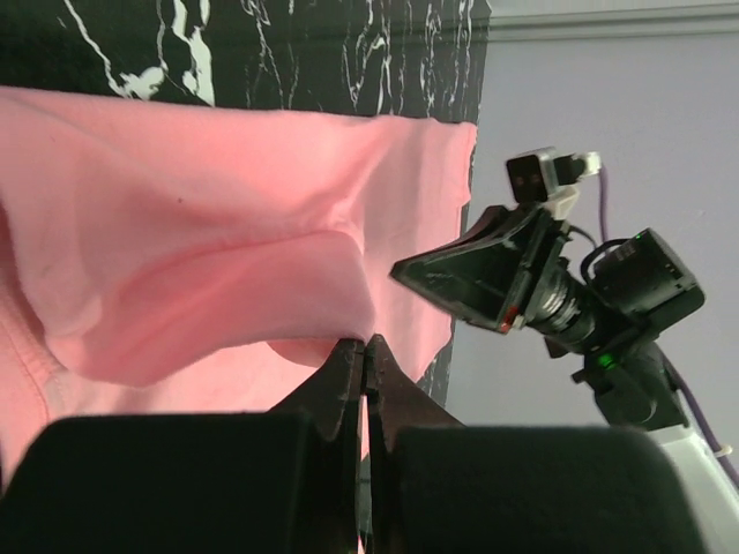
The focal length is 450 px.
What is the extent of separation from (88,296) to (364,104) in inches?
9.85

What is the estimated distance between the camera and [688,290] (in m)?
0.325

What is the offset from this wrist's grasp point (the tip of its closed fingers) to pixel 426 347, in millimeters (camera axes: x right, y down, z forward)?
(77, 71, 459)

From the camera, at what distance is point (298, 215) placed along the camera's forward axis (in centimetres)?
27.1

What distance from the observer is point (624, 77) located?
25.75 inches

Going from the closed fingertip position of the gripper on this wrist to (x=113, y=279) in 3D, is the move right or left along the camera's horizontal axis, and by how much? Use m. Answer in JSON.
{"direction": "left", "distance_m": 0.092}

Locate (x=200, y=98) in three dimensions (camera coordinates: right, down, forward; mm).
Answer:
(-76, -81, 198)

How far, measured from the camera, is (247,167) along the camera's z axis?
0.228 metres

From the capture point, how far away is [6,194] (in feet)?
0.404

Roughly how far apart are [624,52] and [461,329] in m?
0.500

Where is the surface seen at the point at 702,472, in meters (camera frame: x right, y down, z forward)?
(0.279, 0.161, 0.375)

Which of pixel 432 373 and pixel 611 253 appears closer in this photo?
pixel 611 253

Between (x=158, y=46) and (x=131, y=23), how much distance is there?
0.042 feet

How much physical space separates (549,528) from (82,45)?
18.8 centimetres

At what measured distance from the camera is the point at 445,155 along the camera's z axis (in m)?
0.539

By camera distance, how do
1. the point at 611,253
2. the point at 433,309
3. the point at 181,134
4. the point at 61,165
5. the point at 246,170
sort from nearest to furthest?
the point at 61,165 → the point at 181,134 → the point at 246,170 → the point at 611,253 → the point at 433,309

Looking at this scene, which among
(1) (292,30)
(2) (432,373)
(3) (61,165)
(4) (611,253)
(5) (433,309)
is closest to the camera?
(3) (61,165)

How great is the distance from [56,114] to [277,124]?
124mm

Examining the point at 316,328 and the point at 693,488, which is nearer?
the point at 316,328

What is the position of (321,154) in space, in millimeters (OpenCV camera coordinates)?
(-32, -82, 290)

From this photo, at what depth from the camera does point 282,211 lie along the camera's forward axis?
0.257m

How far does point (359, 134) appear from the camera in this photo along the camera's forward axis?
0.332 meters

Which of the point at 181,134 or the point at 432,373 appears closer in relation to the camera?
the point at 181,134

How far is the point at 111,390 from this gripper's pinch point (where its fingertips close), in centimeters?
11.0

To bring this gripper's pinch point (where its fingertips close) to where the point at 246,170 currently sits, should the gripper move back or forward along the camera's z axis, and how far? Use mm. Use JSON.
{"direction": "forward", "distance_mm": 78}

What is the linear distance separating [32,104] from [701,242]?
31.30 inches

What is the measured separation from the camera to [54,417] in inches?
6.33
